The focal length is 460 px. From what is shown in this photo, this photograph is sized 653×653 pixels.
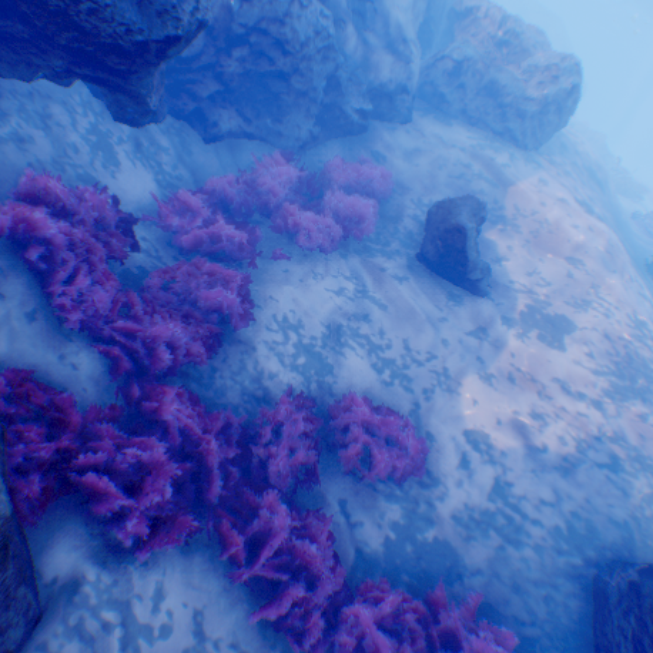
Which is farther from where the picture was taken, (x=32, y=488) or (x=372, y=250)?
(x=372, y=250)

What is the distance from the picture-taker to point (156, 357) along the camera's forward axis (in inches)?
226

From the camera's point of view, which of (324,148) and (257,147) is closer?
(257,147)

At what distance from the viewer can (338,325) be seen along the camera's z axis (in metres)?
8.35

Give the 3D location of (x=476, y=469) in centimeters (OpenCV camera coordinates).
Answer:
(236, 220, 747)

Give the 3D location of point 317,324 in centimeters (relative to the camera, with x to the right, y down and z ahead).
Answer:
(-17, -8, 818)

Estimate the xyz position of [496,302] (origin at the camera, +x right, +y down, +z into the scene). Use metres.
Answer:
(3.62, -0.55, 9.74)

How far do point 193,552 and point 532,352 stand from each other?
22.7 feet

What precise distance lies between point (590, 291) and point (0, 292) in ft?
35.9

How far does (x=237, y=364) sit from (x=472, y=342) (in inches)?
179

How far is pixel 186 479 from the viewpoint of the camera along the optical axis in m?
5.29

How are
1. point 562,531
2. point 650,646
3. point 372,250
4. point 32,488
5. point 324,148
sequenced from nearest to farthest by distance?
point 32,488
point 650,646
point 562,531
point 372,250
point 324,148

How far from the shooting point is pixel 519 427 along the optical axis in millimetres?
7957

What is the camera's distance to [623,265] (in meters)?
11.3

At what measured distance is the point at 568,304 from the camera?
10028mm

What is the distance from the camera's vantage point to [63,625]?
3.85 m

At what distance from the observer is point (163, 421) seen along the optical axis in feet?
17.6

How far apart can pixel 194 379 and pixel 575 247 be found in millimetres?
9521

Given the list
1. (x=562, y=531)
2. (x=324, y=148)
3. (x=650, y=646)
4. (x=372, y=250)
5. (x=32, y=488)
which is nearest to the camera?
(x=32, y=488)

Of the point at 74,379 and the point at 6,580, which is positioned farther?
the point at 74,379

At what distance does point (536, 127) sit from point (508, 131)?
4.80 feet

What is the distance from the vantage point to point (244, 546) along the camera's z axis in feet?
16.5

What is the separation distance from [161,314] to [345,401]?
3.07 metres
